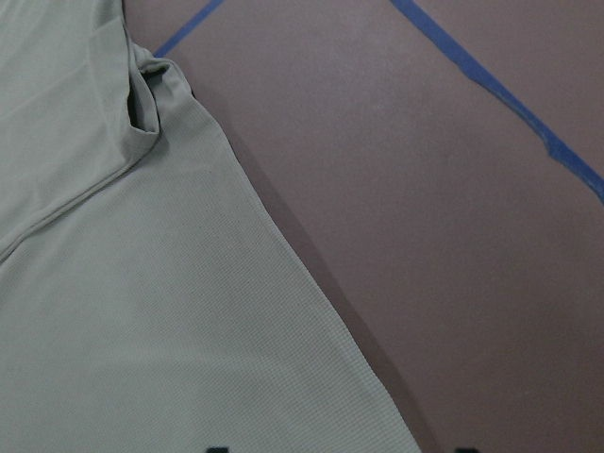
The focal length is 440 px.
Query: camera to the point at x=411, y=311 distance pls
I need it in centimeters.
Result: 23.3 centimeters.
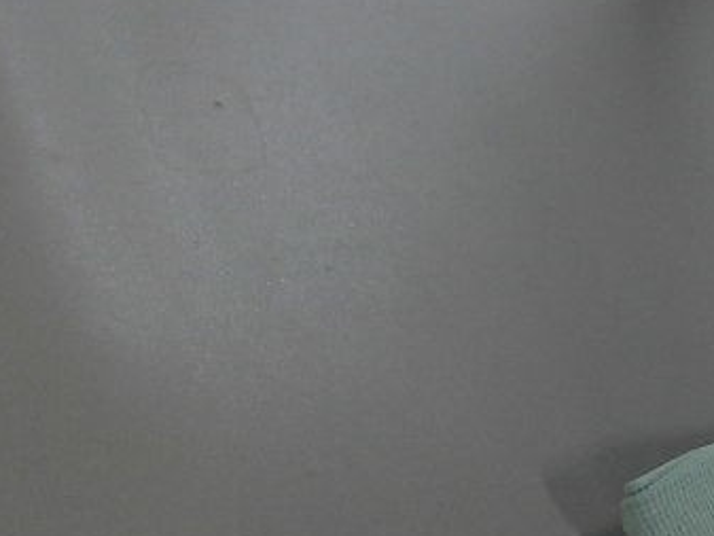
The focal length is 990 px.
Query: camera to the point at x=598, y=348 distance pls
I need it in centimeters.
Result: 33.0 centimeters.
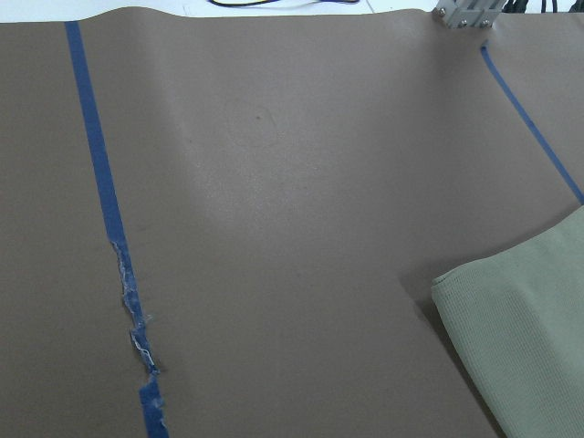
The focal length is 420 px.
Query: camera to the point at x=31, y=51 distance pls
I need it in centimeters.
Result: 31.2 centimeters.
